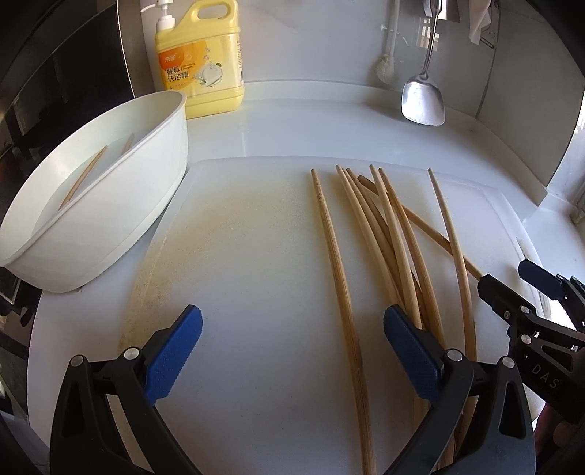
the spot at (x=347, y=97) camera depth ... 35.7cm
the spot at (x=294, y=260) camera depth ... 13.7cm
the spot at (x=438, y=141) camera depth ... 28.4cm
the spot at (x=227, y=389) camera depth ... 9.2cm
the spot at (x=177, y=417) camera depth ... 7.9cm
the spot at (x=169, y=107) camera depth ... 21.3cm
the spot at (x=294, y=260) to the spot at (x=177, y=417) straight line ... 11.7cm
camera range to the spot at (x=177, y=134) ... 15.6cm
